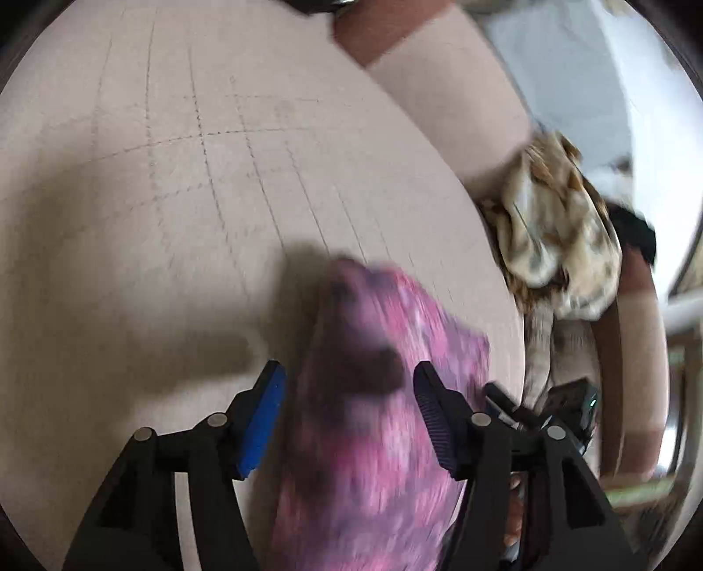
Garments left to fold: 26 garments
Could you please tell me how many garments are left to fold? There are 26 garments left to fold.
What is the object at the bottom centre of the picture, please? It is a piece of pink and purple patterned fabric.
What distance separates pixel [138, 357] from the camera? By my estimate, pixel [138, 357] is 86 mm from the camera.
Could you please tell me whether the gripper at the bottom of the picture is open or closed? It is open.
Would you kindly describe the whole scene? A gripper with black fingers is positioned over a pink and purple patterned cloth on a beige padded surface marked with stitched grid lines. To the right there is a crumpled brown and cream patterned cloth, with a grey pillow and brown and beige cushioning nearby. Another black gripper is partly visible on the right.
